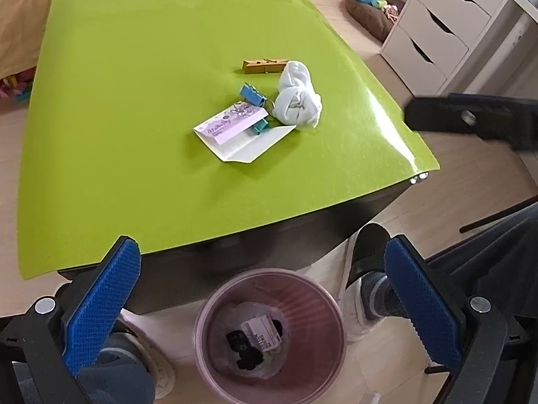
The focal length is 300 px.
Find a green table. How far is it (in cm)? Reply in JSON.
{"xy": [140, 80], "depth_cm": 31.0}
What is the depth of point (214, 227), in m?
0.238
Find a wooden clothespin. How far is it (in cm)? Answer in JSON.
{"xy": [265, 65], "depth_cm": 35.0}
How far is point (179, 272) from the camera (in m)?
0.292
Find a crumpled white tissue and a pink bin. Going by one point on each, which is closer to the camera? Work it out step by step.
Crumpled white tissue: at (298, 101), depth ≈ 29.9 cm
Pink bin: at (269, 336), depth ≈ 47.5 cm
Comparison: 29.9 < 47.5
Closer: crumpled white tissue
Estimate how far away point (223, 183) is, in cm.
26.3
